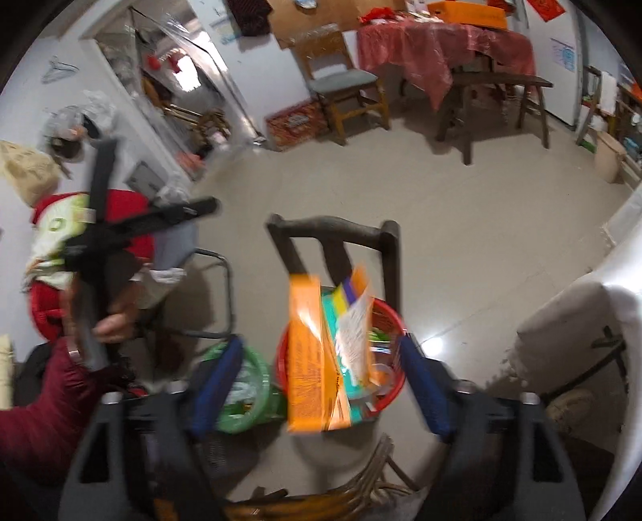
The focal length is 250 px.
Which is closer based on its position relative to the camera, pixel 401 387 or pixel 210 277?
pixel 401 387

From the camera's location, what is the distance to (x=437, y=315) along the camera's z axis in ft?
2.498

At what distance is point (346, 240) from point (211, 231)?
1.269 meters

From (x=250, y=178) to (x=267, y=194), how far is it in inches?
13.19

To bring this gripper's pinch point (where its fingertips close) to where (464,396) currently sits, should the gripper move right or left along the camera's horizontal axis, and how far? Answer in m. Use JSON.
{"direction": "right", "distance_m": 0.054}

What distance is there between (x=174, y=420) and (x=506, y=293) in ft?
3.135

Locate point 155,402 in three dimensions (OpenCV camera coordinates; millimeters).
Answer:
(-67, 51, 71)

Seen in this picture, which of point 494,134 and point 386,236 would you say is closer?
point 386,236

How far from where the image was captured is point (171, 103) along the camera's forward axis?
1864 millimetres

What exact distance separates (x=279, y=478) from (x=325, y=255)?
740mm

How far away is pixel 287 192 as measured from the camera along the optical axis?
137.3 cm

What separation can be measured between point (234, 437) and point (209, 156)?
2666 mm

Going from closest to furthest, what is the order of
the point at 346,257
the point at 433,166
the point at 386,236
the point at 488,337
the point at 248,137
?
the point at 386,236
the point at 346,257
the point at 488,337
the point at 433,166
the point at 248,137

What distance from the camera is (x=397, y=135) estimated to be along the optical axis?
1393 mm

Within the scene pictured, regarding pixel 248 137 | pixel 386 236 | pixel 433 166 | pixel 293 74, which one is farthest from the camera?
pixel 248 137

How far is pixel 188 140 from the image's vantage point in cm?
225.0

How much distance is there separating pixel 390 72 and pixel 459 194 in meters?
0.945

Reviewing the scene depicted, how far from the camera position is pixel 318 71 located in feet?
4.439

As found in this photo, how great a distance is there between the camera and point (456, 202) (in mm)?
976

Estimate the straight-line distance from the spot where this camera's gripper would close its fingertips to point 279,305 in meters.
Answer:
0.865

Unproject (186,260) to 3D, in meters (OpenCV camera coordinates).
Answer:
(-0.433, -0.041, 0.696)

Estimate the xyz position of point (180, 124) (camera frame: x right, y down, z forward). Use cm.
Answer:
(-163.5, -171.7, 209.7)

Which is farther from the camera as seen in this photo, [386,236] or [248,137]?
[248,137]

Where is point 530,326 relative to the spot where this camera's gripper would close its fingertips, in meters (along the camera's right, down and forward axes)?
(0.245, 0.026, 0.083)

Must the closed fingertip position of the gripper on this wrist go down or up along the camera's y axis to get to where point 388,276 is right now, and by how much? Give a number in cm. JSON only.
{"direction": "up", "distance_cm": 3.2}

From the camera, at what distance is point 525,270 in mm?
715

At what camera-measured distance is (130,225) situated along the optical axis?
147mm
